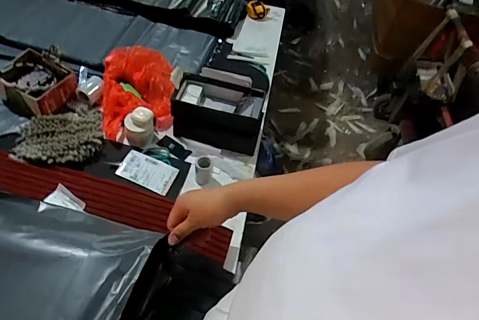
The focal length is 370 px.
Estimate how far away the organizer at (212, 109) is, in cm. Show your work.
Edge pixels: (171, 102), (261, 125)
Real size ≈ 23.4 cm
Size in the image = √((261 − 171)² + (125 − 102)²) = 93 px
Depth = focal length × real size ÷ size in the image = 370 × 23.4 ÷ 93 = 93.1 cm
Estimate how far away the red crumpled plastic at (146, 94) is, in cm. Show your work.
Edge pixels: (117, 48), (117, 141)
Real size ≈ 24.5 cm
Size in the image = 141 − 48 = 93 px
Depth = focal length × real size ÷ size in the image = 370 × 24.5 ÷ 93 = 97.5 cm
